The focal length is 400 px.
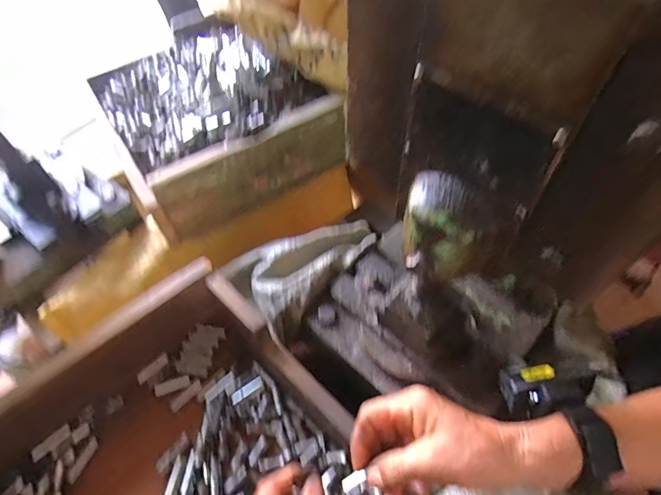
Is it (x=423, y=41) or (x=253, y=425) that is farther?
(x=253, y=425)

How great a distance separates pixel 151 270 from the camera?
57.0cm

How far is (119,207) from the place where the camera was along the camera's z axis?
1.964 ft

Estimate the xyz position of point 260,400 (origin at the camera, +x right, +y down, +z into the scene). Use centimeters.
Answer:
(-7.4, 16.3, 42.9)

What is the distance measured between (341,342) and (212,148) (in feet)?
1.074

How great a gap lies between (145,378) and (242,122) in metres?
0.360

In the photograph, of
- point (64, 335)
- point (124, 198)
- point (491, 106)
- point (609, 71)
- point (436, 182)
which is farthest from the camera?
point (124, 198)

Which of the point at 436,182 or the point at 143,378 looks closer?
the point at 436,182

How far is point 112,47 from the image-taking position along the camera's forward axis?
1.245 metres

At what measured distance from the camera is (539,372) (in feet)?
1.116

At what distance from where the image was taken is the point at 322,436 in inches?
16.08

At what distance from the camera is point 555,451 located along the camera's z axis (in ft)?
0.924

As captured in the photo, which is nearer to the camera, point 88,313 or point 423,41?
point 423,41

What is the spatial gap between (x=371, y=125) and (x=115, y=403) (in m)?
0.387

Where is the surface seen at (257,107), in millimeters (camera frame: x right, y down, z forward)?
(-106, -204, 588)

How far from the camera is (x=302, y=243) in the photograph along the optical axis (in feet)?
1.652

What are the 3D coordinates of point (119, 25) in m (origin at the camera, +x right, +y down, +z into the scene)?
(-0.647, -0.684, 1.240)

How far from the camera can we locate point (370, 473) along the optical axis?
31.1 cm

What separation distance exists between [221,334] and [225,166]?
228mm

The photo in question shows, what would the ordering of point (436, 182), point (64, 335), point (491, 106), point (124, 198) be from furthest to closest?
point (124, 198) → point (64, 335) → point (436, 182) → point (491, 106)

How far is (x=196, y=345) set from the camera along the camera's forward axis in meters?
0.465

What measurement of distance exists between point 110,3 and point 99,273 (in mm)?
1070

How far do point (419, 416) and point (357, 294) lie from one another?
0.173m
